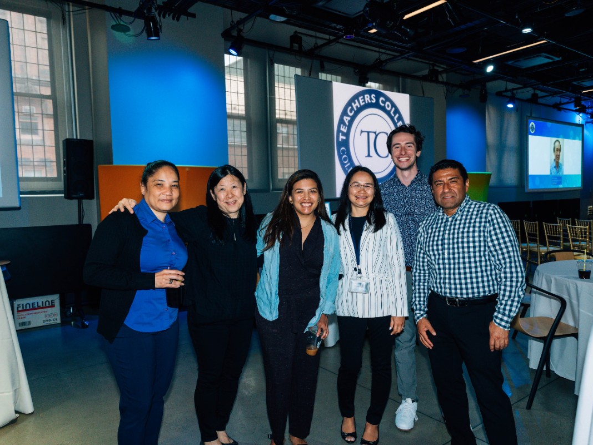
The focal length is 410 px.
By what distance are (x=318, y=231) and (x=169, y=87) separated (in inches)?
178

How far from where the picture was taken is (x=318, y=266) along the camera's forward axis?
77.7 inches

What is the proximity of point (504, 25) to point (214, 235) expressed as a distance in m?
7.54

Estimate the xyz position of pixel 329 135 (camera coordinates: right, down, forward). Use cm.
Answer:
(49, -127, 595)

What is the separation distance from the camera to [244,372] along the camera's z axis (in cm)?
330

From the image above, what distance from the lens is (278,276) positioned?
75.1 inches

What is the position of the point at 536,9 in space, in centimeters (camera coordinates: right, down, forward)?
(361, -321, 607)

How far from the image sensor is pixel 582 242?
292 inches

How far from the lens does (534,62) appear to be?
8.59 meters

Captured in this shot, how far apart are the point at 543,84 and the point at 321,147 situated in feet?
22.7

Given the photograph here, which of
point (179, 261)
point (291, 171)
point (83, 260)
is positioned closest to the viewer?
point (179, 261)

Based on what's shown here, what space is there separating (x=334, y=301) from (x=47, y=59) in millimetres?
5438

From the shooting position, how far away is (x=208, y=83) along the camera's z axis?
19.7 feet

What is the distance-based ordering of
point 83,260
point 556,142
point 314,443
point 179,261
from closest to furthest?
point 179,261, point 314,443, point 83,260, point 556,142

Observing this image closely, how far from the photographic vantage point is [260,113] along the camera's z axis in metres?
7.55

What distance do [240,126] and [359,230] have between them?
572cm

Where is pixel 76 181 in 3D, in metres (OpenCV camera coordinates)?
(-2.55, -0.48, 4.81)

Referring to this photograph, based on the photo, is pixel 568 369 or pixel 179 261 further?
pixel 568 369

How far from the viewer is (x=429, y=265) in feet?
6.61

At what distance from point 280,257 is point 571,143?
13.5 m

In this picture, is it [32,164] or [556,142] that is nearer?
[32,164]

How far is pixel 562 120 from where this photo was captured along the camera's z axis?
1341cm

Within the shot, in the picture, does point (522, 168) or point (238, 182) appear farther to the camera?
point (522, 168)
